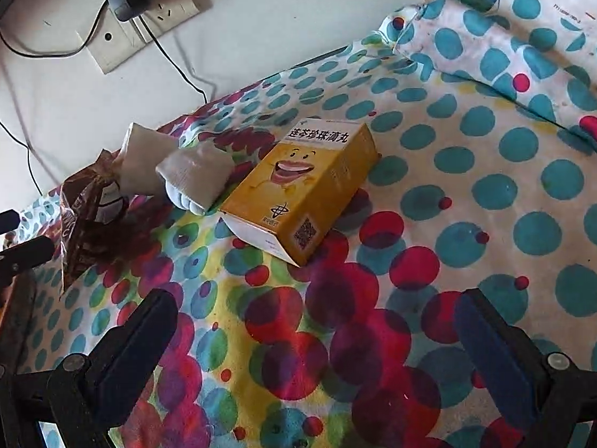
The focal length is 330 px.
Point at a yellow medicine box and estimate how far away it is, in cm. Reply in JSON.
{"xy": [294, 196], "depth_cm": 16.1}
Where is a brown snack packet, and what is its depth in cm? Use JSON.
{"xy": [95, 203], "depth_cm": 22.1}
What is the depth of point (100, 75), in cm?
37.5
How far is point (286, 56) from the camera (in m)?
0.39
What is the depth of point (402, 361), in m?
0.12
